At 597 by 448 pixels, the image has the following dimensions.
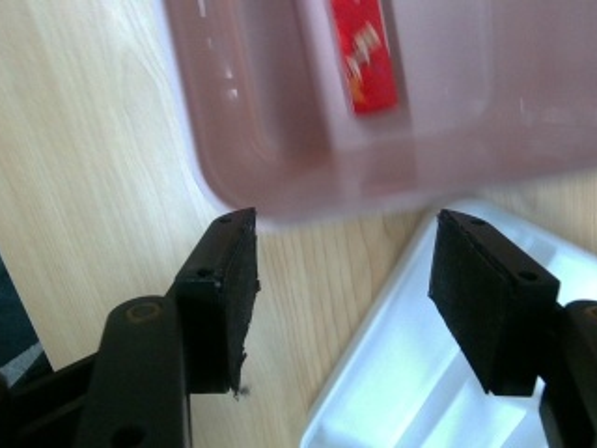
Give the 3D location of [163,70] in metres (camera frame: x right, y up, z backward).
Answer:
(-0.080, 0.091, -0.239)

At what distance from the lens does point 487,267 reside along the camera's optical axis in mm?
77

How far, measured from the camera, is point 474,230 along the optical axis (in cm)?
8.8

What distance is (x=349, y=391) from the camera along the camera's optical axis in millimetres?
299

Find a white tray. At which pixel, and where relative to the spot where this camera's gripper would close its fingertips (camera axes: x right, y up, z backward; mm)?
(431, 372), offset (87, -102, -182)

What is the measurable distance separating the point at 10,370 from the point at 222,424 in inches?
7.61

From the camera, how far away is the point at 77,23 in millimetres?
233

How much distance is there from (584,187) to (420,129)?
11.4 centimetres

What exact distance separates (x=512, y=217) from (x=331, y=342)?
148 mm

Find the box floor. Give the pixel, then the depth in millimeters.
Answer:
(443, 81), 237 millimeters

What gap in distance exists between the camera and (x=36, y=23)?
233 mm

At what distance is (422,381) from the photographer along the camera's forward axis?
296mm

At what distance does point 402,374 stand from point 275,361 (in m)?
0.093

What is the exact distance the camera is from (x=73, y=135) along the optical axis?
0.821 ft

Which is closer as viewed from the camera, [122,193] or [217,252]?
[217,252]

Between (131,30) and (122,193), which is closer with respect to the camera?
(131,30)

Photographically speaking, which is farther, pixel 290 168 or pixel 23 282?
pixel 23 282

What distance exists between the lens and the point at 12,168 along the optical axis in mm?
256

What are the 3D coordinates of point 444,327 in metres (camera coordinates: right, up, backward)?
(0.103, -0.073, -0.284)
